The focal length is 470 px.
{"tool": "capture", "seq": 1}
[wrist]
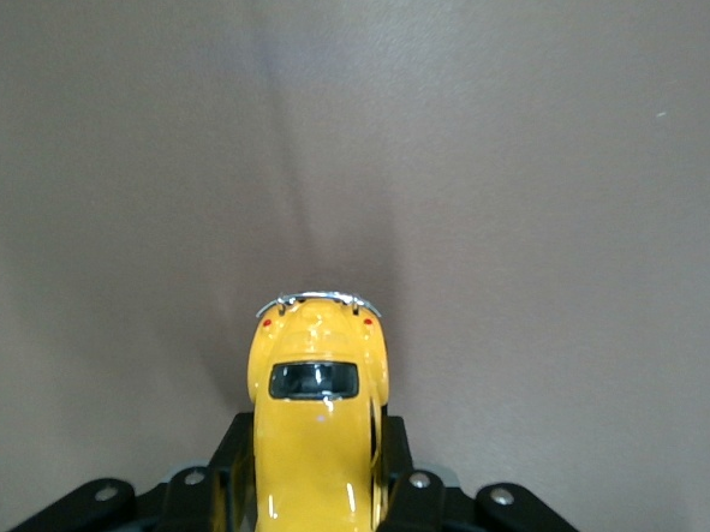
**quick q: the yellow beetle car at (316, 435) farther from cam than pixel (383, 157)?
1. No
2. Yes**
1

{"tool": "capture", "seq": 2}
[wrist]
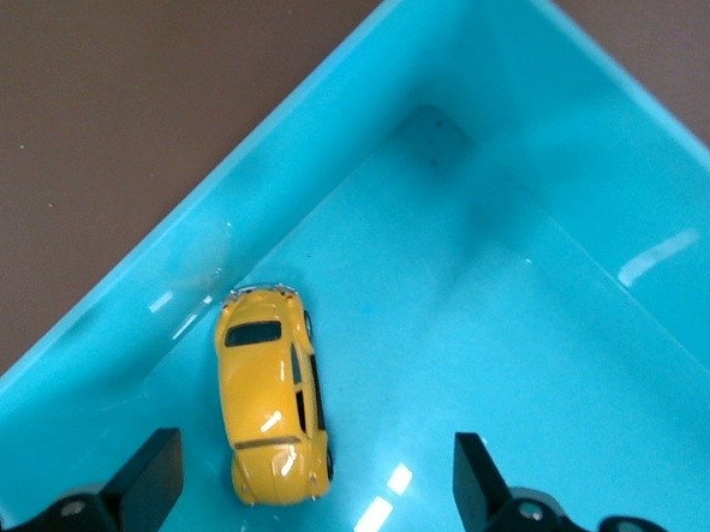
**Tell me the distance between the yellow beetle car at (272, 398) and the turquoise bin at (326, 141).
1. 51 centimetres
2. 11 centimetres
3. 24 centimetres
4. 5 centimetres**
2

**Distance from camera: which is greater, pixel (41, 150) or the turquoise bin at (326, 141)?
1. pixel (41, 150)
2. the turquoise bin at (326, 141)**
1

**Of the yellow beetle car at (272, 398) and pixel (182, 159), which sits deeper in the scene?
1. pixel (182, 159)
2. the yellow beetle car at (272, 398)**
1

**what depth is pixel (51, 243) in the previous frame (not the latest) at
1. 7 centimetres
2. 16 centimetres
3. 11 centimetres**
2

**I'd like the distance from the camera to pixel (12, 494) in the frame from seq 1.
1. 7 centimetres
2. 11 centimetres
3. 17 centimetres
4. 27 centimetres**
3

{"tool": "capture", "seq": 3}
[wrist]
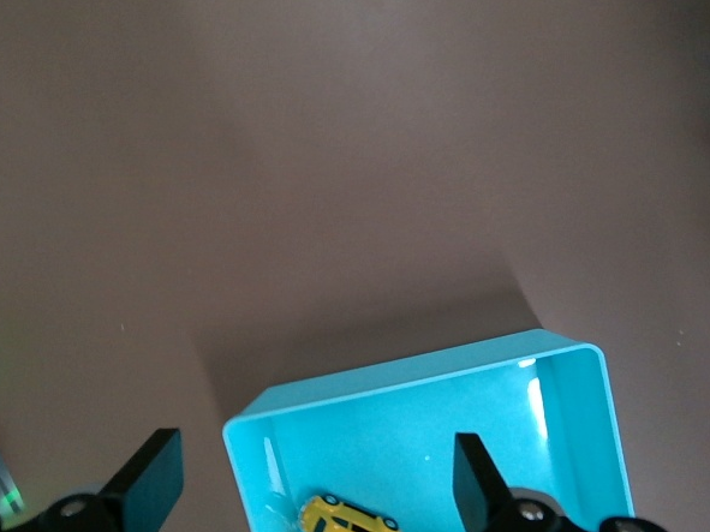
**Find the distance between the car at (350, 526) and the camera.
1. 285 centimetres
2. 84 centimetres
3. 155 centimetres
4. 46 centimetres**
4

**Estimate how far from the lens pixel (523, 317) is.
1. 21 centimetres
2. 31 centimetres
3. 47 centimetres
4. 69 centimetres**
3

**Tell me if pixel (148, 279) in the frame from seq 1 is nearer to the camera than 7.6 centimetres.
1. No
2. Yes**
1

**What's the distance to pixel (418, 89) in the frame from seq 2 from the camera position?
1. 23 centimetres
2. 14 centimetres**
1

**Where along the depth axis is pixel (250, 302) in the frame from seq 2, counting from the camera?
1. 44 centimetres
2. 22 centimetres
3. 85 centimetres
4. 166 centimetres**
2

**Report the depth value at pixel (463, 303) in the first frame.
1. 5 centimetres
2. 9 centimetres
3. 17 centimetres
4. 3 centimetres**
3

